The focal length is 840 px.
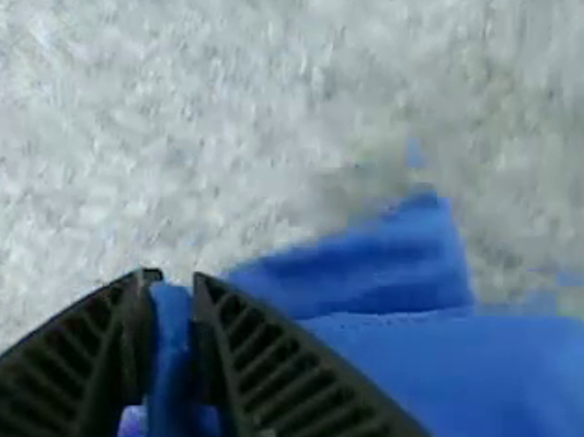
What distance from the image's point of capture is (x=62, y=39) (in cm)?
17.6

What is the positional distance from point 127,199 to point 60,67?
34 millimetres

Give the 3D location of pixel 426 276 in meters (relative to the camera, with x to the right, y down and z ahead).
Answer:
(0.031, 0.013, 0.201)

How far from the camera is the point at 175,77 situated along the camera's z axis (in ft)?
0.60

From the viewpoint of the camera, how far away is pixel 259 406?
100 mm

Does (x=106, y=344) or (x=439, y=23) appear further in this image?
(x=439, y=23)

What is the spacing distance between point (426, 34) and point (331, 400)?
108 millimetres

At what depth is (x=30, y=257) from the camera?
196 millimetres

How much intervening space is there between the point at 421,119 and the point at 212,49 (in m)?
0.05

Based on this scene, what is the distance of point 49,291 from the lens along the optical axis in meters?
0.20

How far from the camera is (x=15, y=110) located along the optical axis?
7.14 inches

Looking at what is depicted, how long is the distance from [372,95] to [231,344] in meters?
0.09

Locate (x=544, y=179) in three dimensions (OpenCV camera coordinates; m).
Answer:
(0.059, -0.009, 0.206)

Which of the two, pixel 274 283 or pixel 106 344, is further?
pixel 274 283

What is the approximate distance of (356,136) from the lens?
19.3 cm

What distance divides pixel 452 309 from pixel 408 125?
4.5 centimetres

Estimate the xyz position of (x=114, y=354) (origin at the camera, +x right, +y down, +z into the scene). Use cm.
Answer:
(-2.4, 1.8, 11.3)

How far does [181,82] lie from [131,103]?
0.48 inches

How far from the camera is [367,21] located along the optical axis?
0.18 m

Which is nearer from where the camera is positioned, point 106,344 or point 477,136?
point 106,344

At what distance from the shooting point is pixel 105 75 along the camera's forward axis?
181 mm
